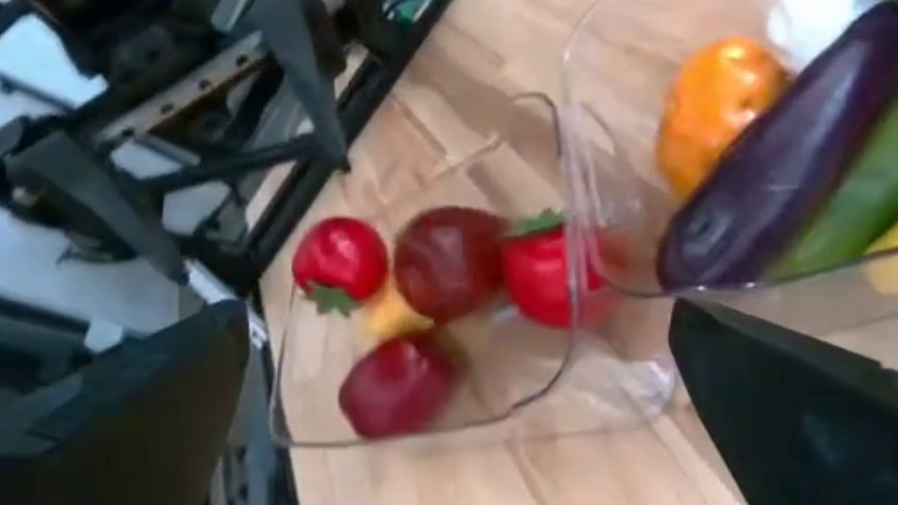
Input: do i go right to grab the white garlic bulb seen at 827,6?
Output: Yes.
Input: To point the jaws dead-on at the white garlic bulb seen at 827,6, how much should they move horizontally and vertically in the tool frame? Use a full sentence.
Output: The sideways and vertical offset from the gripper's axis to the white garlic bulb seen at 827,6 is 173 millimetres right and 58 millimetres up.
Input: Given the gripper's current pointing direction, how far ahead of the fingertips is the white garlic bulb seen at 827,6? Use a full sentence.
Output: The along-axis distance from the fingertips to the white garlic bulb seen at 827,6 works out to 178 millimetres.
